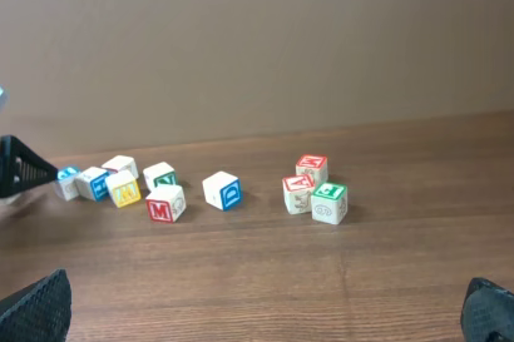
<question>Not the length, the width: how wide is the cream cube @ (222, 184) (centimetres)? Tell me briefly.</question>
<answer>The true width of the cream cube @ (222, 184) is 4.1 cm.</answer>
